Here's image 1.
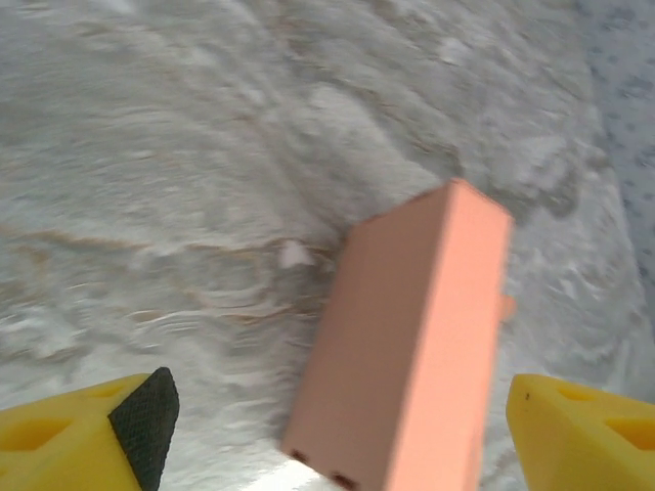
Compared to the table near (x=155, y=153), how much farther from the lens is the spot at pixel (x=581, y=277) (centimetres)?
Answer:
About 26.9cm.
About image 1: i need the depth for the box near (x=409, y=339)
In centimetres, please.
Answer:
About 17.6cm.
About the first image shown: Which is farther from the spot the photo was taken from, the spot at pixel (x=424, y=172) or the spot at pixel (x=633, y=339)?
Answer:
The spot at pixel (x=633, y=339).
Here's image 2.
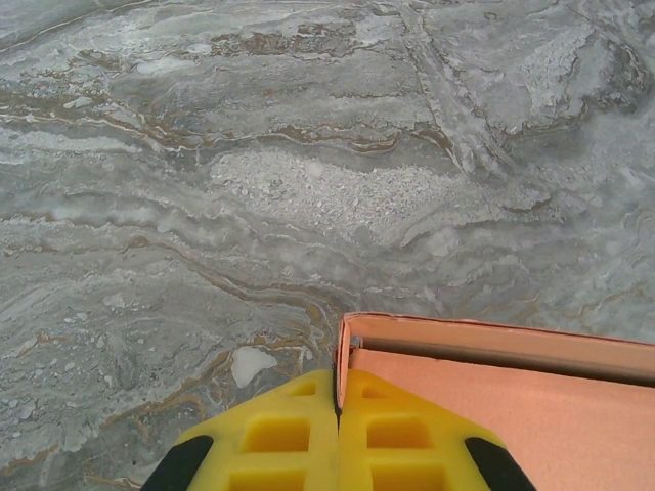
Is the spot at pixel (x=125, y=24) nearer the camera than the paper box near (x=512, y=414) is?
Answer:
No.
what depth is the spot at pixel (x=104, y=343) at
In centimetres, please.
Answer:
About 19.1cm.
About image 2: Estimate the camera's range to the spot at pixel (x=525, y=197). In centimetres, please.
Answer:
About 27.3cm.
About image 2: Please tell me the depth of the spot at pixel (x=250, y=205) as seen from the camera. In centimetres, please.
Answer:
About 23.9cm.
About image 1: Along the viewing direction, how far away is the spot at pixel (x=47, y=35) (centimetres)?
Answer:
About 19.5cm.
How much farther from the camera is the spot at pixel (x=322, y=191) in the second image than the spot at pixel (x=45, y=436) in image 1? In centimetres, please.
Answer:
17.9cm.
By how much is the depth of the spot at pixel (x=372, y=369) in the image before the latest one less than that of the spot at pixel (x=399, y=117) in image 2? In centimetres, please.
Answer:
10.2cm.
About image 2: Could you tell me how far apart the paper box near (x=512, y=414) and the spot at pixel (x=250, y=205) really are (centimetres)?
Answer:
About 18.2cm.
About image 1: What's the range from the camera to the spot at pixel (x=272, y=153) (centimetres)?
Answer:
About 25.9cm.
